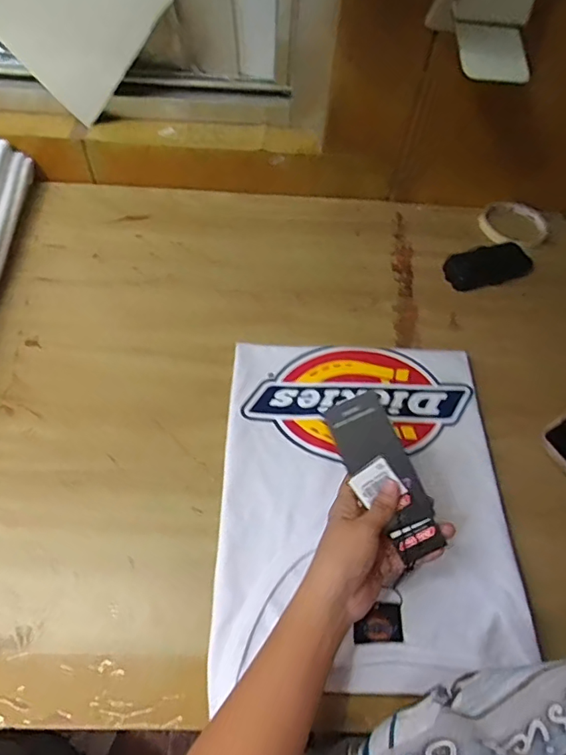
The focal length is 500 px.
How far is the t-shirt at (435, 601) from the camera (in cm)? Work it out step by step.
Endpoints: (372, 349), (372, 694)
Real size ≈ 32.2 cm
Size in pixels = 694 - 349 = 345 px
Distance from the camera = focal length × real size / size in pixels = 500 × 32.2 / 345 = 46.7 cm
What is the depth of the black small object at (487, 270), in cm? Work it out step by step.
Endpoints: (443, 275), (531, 258)
Real size ≈ 11.3 cm
Size in pixels = √((531 - 443)² + (275 - 258)²) = 90 px
Distance from the camera = focal length × real size / size in pixels = 500 × 11.3 / 90 = 62.8 cm
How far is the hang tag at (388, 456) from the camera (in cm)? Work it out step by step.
Endpoints: (343, 401), (424, 557)
Real size ≈ 14.1 cm
Size in pixels = √((424 - 343)² + (557 - 401)²) = 176 px
Distance from the camera = focal length × real size / size in pixels = 500 × 14.1 / 176 = 40.1 cm
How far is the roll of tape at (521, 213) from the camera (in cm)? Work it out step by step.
Endpoints: (477, 218), (548, 231)
Real size ≈ 9.8 cm
Size in pixels = √((548 - 477)² + (231 - 218)²) = 72 px
Distance from the camera = focal length × real size / size in pixels = 500 × 9.8 / 72 = 68.1 cm
